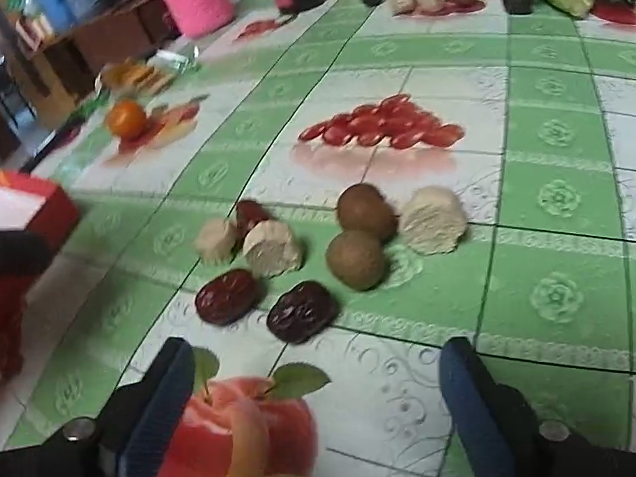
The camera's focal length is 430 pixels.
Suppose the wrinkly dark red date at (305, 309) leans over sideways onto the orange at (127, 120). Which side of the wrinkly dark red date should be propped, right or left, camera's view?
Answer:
Left
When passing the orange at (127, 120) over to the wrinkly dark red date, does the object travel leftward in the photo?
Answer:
No
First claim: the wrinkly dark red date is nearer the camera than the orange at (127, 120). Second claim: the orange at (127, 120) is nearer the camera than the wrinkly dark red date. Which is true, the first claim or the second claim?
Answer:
The first claim
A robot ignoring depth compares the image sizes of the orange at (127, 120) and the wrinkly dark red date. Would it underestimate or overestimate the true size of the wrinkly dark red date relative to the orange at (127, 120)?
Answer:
Overestimate
